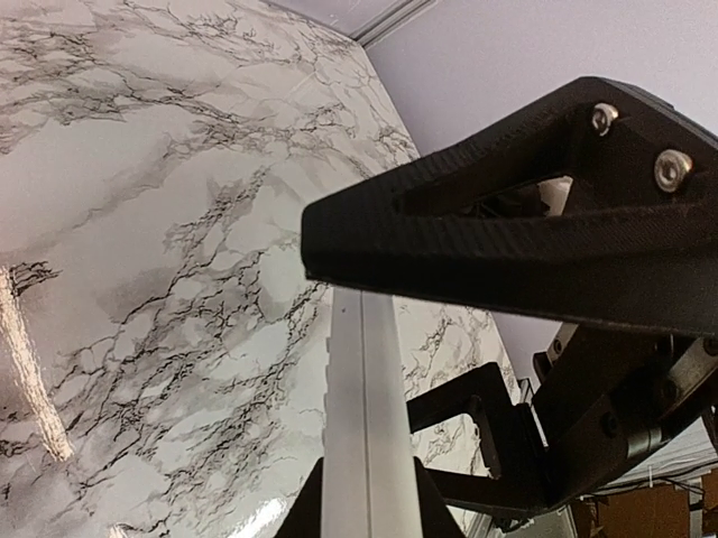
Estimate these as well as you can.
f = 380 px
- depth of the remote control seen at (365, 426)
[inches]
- Around 2.6 inches.
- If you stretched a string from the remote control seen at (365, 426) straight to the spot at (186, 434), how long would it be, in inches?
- I'd say 6.6 inches.
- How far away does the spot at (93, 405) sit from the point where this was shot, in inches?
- About 5.9 inches from the camera.
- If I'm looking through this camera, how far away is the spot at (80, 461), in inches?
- It's roughly 5.2 inches from the lens.
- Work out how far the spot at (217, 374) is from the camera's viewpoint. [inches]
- The depth is 8.4 inches.
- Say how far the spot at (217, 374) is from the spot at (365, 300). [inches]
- Looks like 6.2 inches.
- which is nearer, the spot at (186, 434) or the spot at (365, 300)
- Should be the spot at (365, 300).
